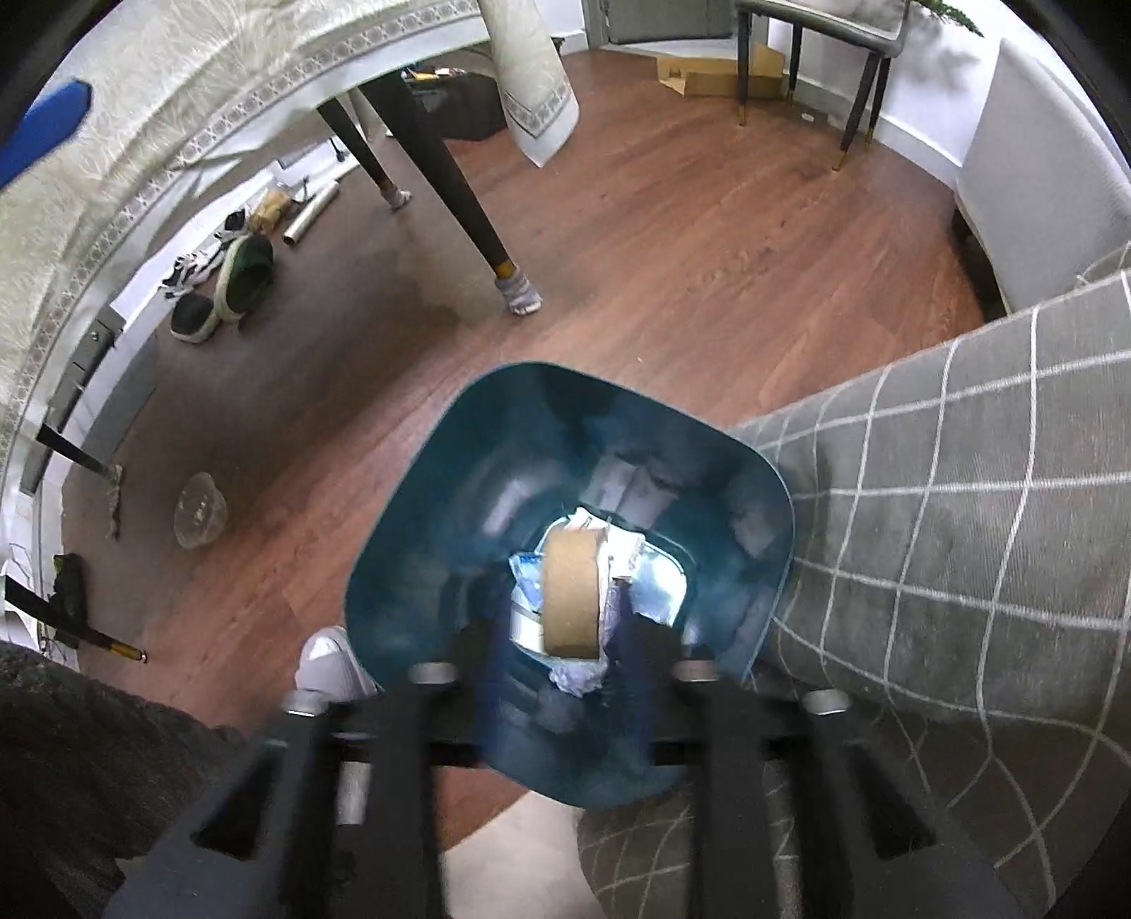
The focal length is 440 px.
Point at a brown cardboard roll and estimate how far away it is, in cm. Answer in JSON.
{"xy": [571, 588], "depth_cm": 10.9}
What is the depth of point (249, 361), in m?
0.72
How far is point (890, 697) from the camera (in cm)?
9.9
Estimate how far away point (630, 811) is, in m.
0.21
